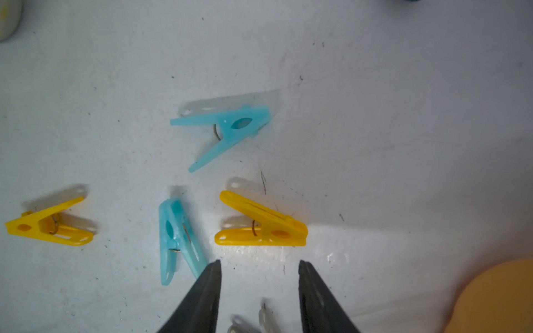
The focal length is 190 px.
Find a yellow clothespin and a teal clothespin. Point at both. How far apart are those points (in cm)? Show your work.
Yellow clothespin: pixel (280, 231), depth ≈ 11.1 cm
Teal clothespin: pixel (178, 239), depth ≈ 11.8 cm
Difference across the image ≈ 6.4 cm
Depth difference = 11.8 - 11.1 = 0.7 cm
Distance = sqrt(difference across the image^2 + depth difference^2) = sqrt(6.4^2 + 0.7^2) = 6.4 cm
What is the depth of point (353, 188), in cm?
11.1
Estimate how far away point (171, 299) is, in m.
0.138
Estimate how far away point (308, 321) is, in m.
0.081
